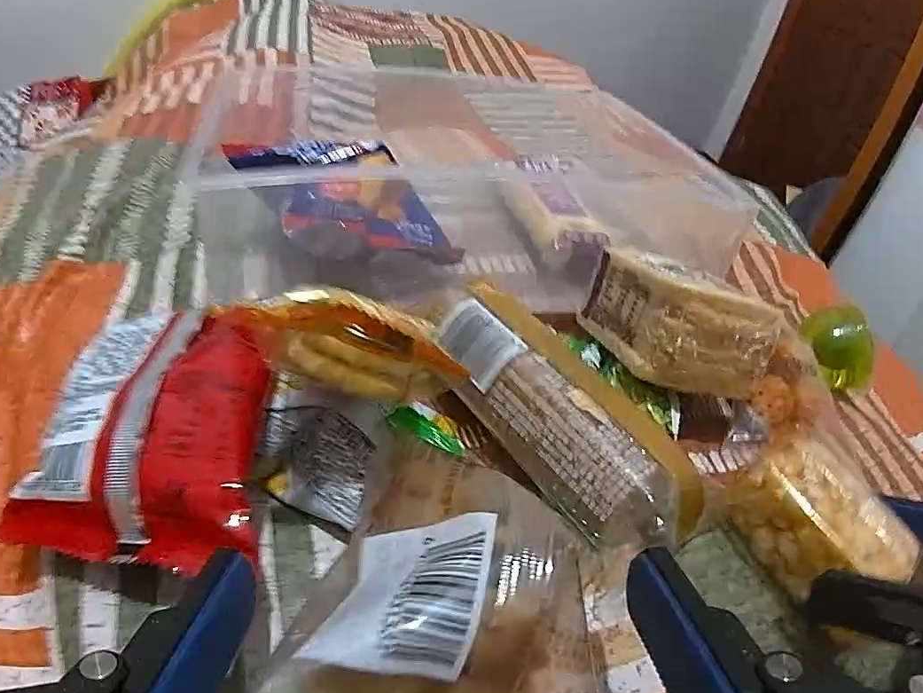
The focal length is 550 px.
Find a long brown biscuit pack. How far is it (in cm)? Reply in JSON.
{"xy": [567, 439], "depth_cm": 15.8}
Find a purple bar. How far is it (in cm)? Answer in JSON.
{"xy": [550, 213], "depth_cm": 20.6}
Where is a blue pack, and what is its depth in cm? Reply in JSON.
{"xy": [355, 208], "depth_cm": 18.2}
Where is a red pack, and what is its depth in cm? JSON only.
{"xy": [177, 448], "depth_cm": 12.5}
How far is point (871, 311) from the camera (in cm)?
99.7
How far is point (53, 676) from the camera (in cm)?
11.5
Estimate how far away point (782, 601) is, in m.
0.15
